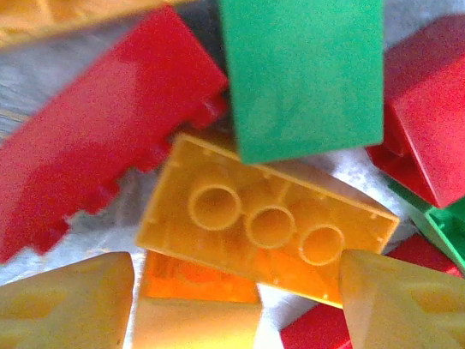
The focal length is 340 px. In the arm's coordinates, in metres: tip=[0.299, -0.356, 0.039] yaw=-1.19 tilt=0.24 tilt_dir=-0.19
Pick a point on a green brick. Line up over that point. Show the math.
Green brick: pixel (301, 18)
Where the gripper would land: (234, 270)
Error right in the image ~ 0.012 m
Error up in the image ~ 0.064 m
Image right, in the arm's axes = (cos(yaw), sin(yaw)) = (cos(-1.19), sin(-1.19)) = (0.372, -0.928)
Image up, in the arm's axes = (-sin(yaw), cos(yaw)) = (0.928, 0.372)
Move = error right * image right + error up * image up = 0.012 * (0.372, -0.928) + 0.064 * (0.928, 0.372) = (0.064, 0.013) m
New position = tip + move = (0.299, -0.356) + (0.064, 0.013) = (0.363, -0.343) m
Length of the move = sqrt(0.064**2 + 0.013**2) = 0.065 m
Lined up to begin with (within 0.02 m)? 0.065 >= 0.02, so no
